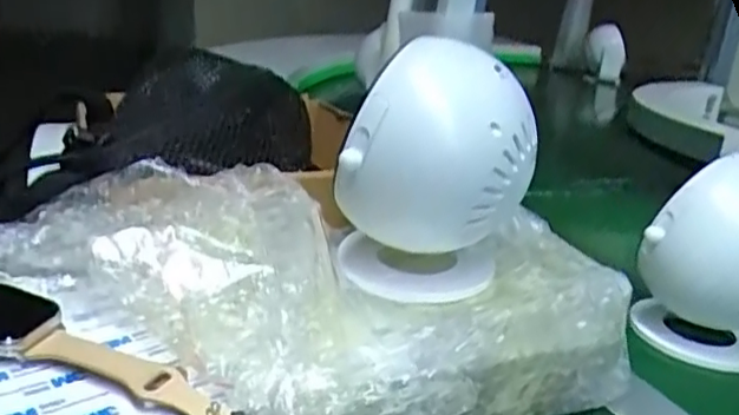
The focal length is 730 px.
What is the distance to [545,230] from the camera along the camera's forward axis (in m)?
0.429

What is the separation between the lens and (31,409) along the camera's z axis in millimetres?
271

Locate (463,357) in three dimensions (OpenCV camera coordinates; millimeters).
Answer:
(41, 66, 320)

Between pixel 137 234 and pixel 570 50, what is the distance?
179.1cm

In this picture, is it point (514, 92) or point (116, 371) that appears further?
point (514, 92)

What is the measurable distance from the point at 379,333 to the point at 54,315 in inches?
5.69

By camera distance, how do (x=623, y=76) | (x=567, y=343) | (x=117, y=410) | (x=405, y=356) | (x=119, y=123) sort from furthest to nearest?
(x=623, y=76) → (x=119, y=123) → (x=567, y=343) → (x=405, y=356) → (x=117, y=410)

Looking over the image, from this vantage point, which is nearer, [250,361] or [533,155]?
[250,361]

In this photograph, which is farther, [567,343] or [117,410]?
[567,343]

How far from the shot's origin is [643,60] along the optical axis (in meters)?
1.665

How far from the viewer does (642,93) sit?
120.3 cm

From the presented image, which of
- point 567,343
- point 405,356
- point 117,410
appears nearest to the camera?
point 117,410

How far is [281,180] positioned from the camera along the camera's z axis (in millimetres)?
386

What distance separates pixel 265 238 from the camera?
0.341 meters

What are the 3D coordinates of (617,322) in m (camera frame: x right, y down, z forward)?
(0.119, 0.055, 0.349)

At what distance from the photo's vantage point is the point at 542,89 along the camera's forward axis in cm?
200.1

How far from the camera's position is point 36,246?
0.339 meters

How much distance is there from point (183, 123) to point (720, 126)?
1249mm

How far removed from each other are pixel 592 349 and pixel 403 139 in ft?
0.449

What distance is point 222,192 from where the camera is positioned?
1.211ft

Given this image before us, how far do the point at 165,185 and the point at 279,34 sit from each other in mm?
914

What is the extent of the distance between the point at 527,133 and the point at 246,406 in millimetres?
180

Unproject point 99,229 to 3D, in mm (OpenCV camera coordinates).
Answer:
(-126, 10, 340)
